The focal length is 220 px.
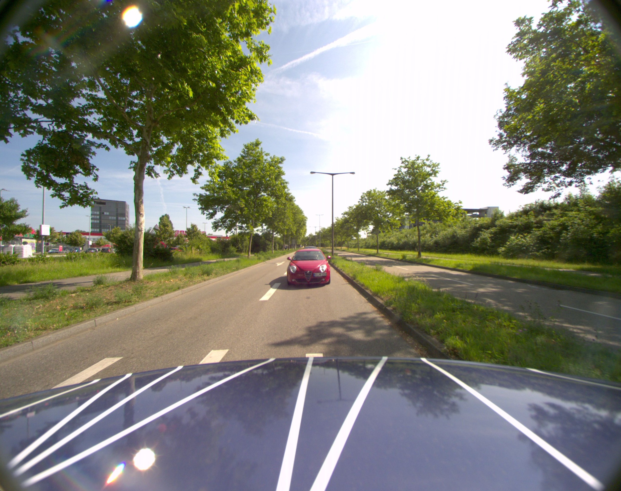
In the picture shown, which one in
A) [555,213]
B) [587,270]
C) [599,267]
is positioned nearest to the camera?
[587,270]

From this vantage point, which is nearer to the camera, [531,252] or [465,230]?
[531,252]

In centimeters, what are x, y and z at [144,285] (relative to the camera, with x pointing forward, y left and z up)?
(823, 631, -142)

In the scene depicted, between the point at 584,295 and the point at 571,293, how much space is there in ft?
1.21

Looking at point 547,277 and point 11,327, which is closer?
point 11,327

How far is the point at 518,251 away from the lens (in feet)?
73.6

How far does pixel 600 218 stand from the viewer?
48.8 ft

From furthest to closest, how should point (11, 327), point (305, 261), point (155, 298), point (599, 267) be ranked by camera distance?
point (599, 267)
point (305, 261)
point (155, 298)
point (11, 327)

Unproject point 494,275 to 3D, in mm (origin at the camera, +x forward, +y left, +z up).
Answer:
(11743, -9830, -1485)

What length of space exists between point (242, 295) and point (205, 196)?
59.0 ft

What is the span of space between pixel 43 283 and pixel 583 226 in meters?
36.6

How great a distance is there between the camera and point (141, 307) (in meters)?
5.94

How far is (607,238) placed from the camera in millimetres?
14991

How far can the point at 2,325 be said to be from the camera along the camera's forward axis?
458cm

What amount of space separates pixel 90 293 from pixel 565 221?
37074 mm

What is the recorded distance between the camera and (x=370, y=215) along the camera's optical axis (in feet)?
117

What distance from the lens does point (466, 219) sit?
4107 cm

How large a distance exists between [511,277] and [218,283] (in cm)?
1458

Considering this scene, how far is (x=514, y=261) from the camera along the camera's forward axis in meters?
20.7

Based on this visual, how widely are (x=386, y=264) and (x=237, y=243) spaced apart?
95.4ft

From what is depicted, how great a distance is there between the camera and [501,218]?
31382 millimetres

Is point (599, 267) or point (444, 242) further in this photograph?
point (444, 242)

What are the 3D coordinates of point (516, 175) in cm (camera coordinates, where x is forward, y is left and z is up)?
(1817, -1709, 600)
